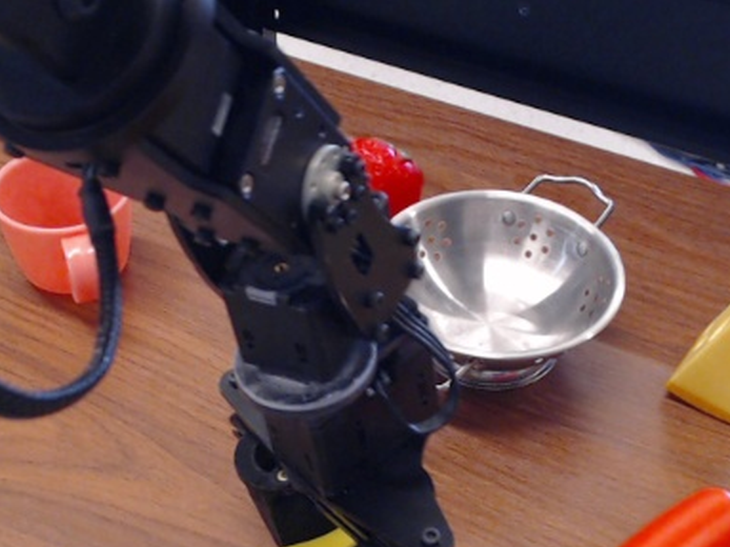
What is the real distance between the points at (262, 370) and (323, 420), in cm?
2.1
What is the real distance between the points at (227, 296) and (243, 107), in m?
0.066
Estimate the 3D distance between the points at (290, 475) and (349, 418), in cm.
3.5
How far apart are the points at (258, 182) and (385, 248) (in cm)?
6.4
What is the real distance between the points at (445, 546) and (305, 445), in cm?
4.8
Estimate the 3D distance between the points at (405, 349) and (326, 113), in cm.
8.6
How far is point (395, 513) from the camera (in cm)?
33.5
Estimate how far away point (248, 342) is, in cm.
30.7
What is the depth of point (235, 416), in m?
0.392
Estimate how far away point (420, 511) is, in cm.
33.4
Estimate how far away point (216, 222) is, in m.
0.246
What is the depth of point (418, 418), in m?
0.348
